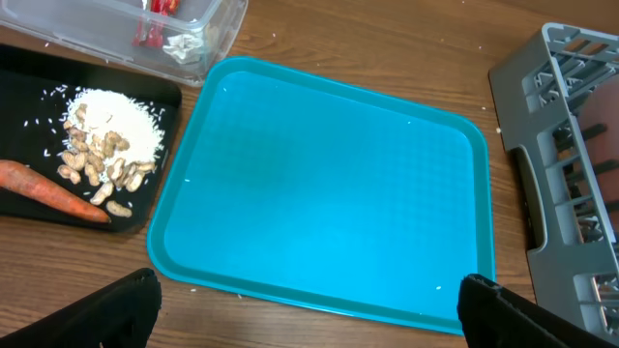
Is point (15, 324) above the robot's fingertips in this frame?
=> no
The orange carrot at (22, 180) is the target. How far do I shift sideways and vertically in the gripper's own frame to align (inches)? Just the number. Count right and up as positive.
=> [-11.1, -2.6]
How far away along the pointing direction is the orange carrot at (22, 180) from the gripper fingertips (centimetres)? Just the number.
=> 20.0
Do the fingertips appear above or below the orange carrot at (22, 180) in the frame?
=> below
